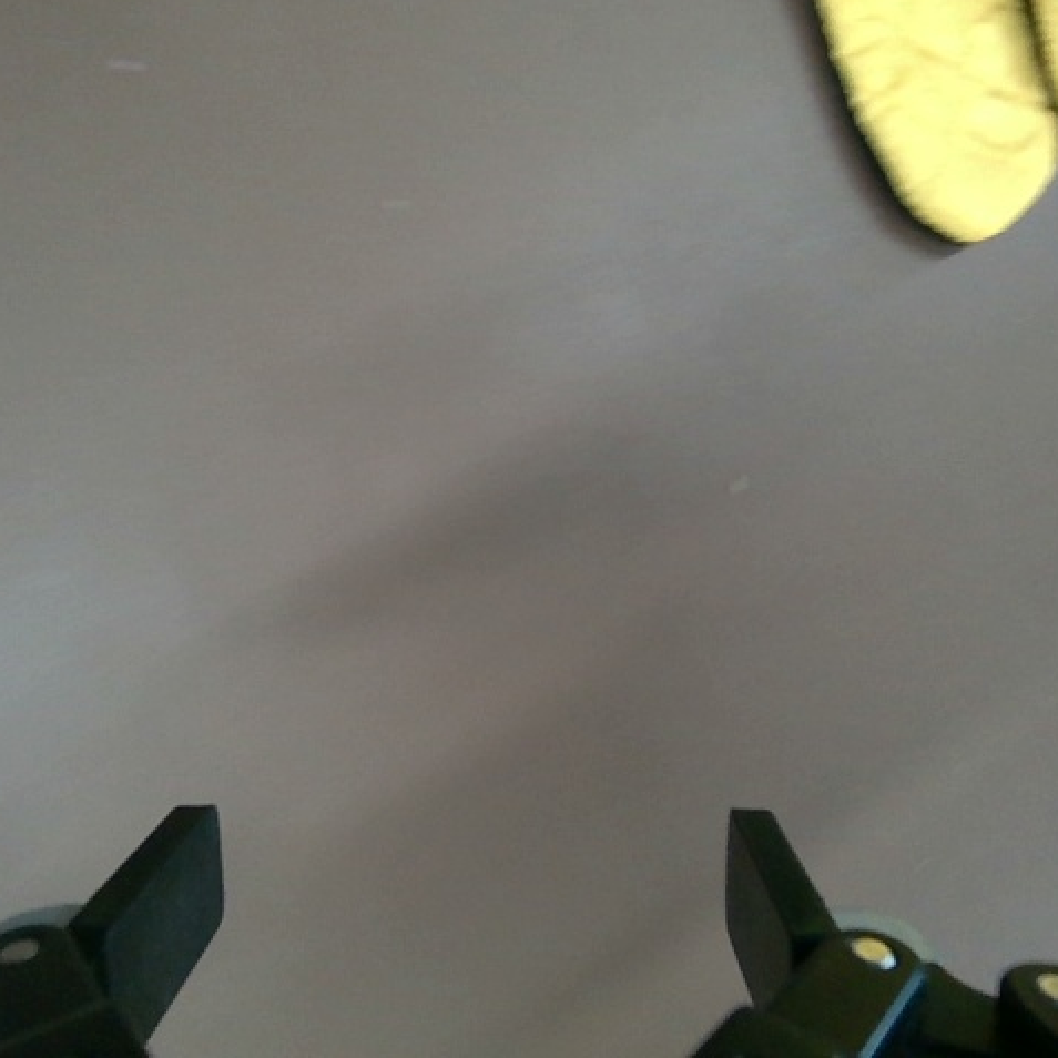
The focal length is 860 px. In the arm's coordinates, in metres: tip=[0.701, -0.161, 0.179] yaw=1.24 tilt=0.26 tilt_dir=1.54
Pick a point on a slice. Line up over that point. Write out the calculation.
Slice: at (937, 69)
Where the gripper would land: (392, 695)
Error right in the image ≈ 0.237 m
Error up in the image ≈ 0.257 m
Image right, in the arm's axes = (cos(yaw), sin(yaw)) = (cos(1.24), sin(1.24)) = (0.325, 0.946)
Image up, in the arm's axes = (-sin(yaw), cos(yaw)) = (-0.946, 0.325)
Move = error right · image right + error up · image up = 0.237 · (0.325, 0.946) + 0.257 · (-0.946, 0.325) = (-0.166, 0.308) m
Goal = tip + move = (0.701, -0.161) + (-0.166, 0.308) = (0.535, 0.147) m
Length of the move = √((-0.166)² + 0.308²) = 0.350 m
Lined up before the move (within 0.02 m)? 0.350 ≥ 0.02, so no
